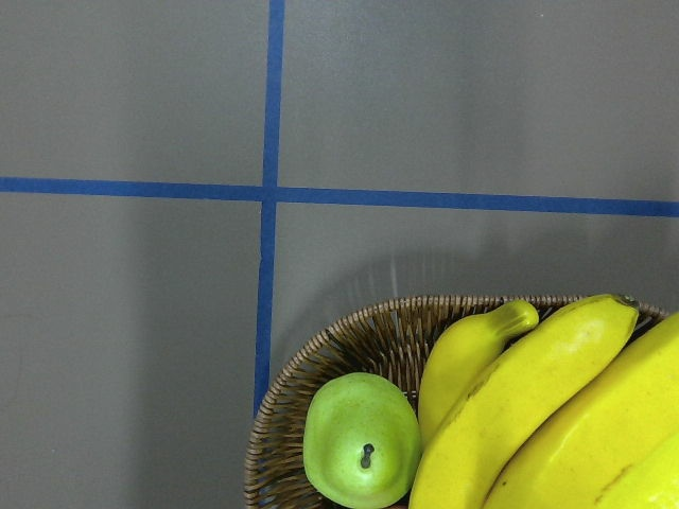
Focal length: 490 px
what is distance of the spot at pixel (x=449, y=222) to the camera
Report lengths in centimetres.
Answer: 32.8 centimetres
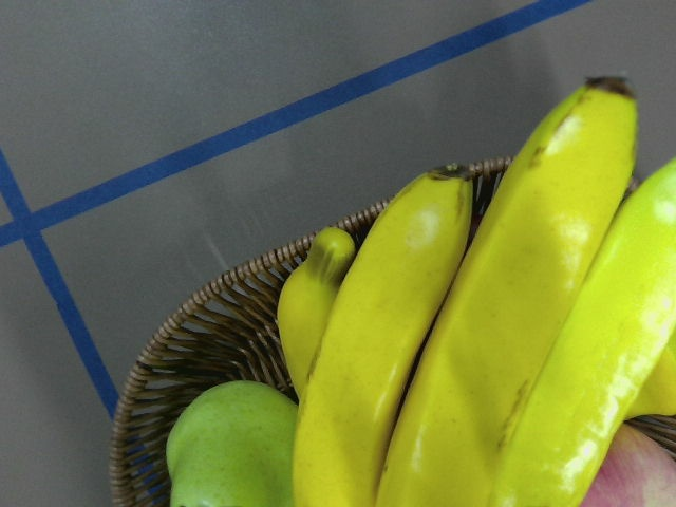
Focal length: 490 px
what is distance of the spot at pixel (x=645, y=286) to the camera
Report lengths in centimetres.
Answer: 15.5 centimetres
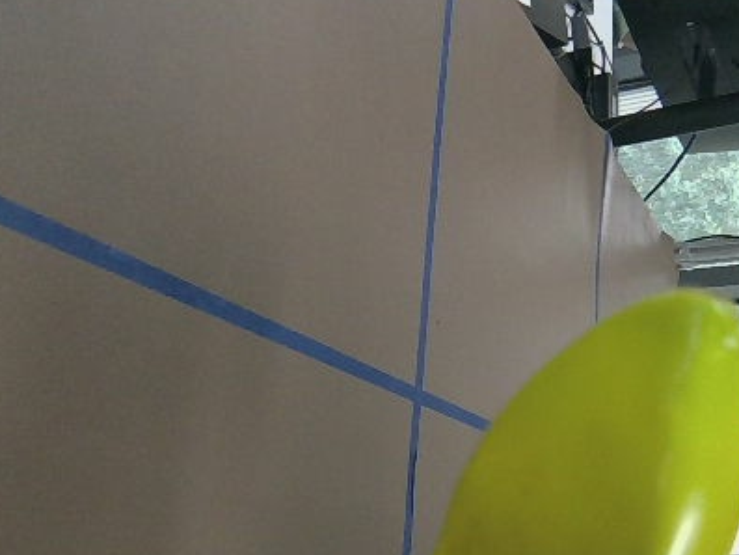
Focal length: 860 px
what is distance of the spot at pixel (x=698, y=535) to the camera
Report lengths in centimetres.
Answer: 11.3 centimetres
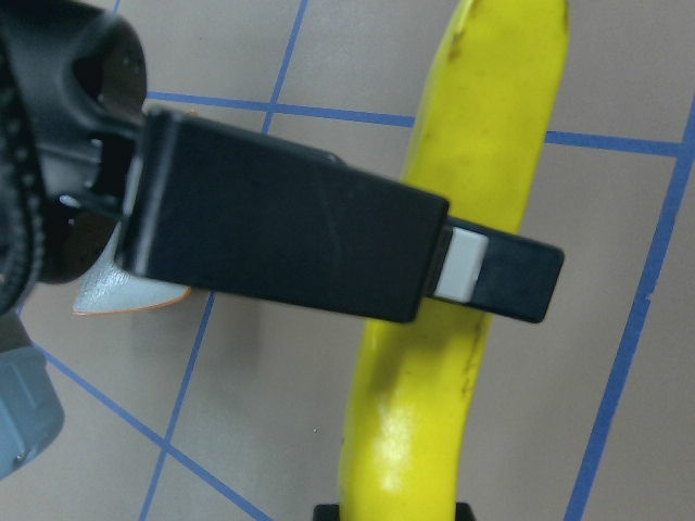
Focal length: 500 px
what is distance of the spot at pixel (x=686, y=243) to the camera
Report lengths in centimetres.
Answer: 33.2 centimetres
